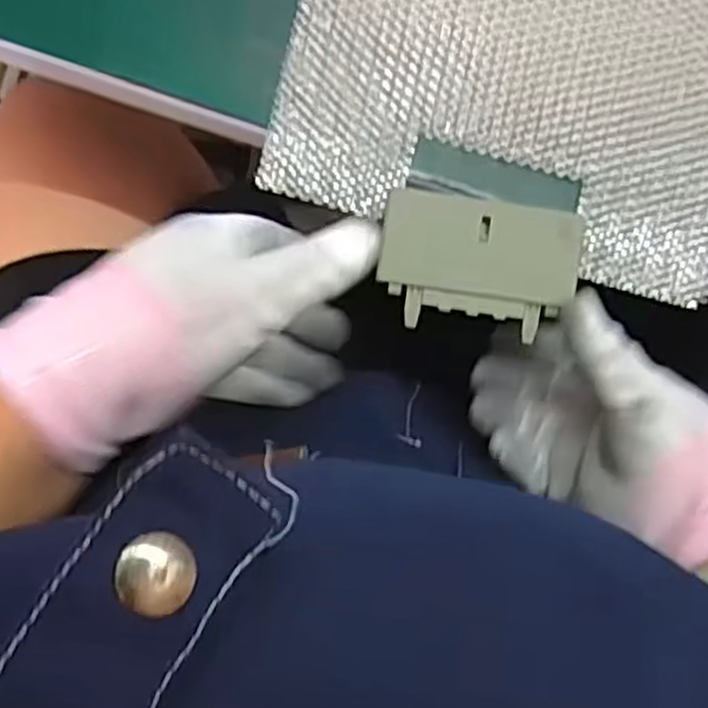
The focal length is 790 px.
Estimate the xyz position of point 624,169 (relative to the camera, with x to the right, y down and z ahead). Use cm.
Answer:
(11.9, -7.9, 35.5)

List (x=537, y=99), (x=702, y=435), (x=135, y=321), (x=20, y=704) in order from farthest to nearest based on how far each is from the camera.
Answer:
1. (x=537, y=99)
2. (x=702, y=435)
3. (x=135, y=321)
4. (x=20, y=704)

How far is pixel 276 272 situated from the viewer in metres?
0.288

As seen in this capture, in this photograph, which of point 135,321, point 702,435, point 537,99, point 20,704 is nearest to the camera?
point 20,704

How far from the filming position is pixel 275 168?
1.153 feet

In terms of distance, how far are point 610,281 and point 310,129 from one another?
147 mm

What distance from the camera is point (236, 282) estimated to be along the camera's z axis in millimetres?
282

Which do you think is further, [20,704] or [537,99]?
[537,99]

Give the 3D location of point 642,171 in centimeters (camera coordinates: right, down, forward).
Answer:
(12.7, -7.9, 35.5)

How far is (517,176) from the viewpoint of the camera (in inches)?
13.92

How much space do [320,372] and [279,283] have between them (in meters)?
0.084

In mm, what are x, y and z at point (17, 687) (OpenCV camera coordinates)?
(-54, 54, 123)

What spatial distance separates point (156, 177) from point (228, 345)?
246 millimetres

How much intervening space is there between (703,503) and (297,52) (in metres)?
0.255

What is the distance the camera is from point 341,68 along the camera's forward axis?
353mm

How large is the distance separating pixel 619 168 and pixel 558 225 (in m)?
0.039

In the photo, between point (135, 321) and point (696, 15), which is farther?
point (696, 15)

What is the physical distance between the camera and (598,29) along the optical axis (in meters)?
0.361

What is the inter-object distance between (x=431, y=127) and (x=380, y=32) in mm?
45

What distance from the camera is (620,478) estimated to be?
337mm

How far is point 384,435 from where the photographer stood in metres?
0.359

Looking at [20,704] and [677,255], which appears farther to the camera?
[677,255]

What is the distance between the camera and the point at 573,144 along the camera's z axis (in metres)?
0.355
